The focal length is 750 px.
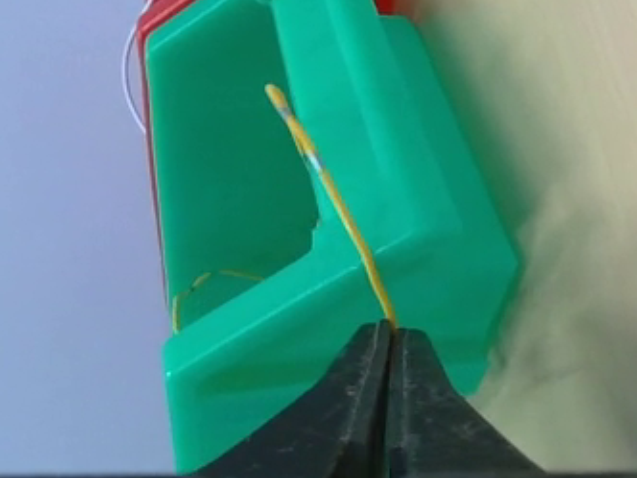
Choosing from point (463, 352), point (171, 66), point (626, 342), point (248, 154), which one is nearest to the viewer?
point (626, 342)

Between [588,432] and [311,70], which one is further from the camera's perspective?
[311,70]

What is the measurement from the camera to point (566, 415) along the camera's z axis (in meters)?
0.152

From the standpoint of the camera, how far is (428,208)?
0.145 m

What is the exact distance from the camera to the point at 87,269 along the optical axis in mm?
456

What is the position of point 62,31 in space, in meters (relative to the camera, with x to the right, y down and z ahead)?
(-0.163, -0.133, 0.512)

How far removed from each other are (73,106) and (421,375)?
0.429 m

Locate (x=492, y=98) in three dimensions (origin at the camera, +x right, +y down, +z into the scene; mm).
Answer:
(42, -34, 177)

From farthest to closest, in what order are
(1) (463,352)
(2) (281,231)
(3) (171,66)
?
(2) (281,231)
(3) (171,66)
(1) (463,352)

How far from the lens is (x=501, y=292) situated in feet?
0.549

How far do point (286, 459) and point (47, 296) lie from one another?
39.4 cm

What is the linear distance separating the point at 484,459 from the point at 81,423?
15.03 inches

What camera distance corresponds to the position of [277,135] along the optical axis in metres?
0.244

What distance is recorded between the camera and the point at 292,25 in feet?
0.631

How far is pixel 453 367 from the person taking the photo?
0.181m

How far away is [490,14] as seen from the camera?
17.5cm

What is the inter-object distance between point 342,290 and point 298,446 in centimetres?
6.4

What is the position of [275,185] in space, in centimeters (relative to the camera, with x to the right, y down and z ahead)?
(-1.4, -1.8, 26.2)

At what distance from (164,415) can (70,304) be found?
8.4 centimetres

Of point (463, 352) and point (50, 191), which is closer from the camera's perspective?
point (463, 352)

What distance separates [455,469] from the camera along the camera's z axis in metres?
0.077

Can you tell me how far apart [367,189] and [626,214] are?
0.052 m

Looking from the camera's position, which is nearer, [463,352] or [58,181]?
[463,352]
